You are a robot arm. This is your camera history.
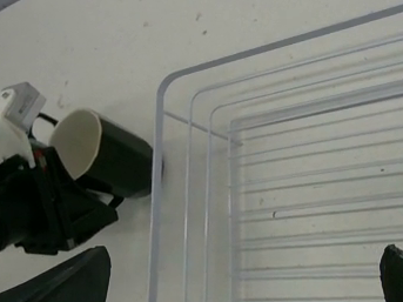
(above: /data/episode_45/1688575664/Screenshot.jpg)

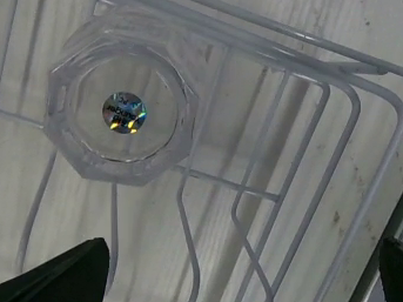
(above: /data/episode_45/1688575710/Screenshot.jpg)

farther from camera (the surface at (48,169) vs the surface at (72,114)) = surface at (48,169)
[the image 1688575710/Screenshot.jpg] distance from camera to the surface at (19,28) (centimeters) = 22.9
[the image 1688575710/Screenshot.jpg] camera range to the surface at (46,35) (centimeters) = 22.9
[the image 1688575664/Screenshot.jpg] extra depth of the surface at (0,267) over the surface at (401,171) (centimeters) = 30.7
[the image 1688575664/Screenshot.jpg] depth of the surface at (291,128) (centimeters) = 47.4
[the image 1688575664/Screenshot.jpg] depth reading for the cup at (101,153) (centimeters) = 47.5
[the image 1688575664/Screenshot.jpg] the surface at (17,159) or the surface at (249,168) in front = surface at (17,159)
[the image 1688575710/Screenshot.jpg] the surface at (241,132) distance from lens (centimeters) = 24.4
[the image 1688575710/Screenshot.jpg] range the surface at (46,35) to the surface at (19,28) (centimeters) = 1.2
